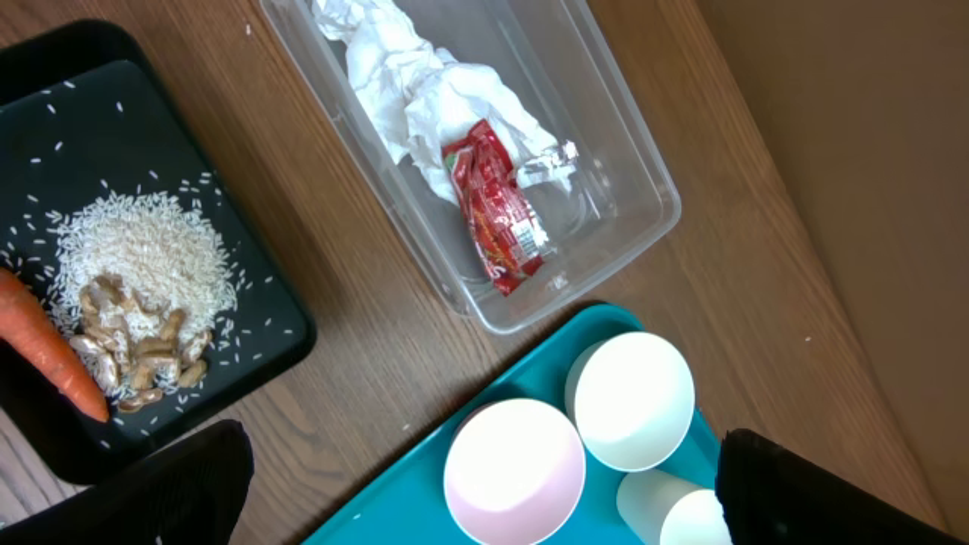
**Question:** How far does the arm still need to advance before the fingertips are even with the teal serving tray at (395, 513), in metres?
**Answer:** 0.209 metres

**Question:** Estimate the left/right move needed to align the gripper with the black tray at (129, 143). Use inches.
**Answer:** 10.3 inches left

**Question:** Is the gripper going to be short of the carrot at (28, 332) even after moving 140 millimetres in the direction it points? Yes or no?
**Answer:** Yes

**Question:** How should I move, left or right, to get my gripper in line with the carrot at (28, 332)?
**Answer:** Left

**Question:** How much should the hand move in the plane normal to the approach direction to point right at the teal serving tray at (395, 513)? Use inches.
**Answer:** 3.0 inches left / 11.4 inches down

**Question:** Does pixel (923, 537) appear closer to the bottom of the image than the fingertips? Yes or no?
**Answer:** Yes

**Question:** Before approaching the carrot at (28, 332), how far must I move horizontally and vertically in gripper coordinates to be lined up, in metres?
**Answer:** 0.306 metres left / 0.106 metres down

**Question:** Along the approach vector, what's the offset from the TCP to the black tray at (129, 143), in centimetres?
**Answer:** 29.2 centimetres

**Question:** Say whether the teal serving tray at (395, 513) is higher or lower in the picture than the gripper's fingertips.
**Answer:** Lower

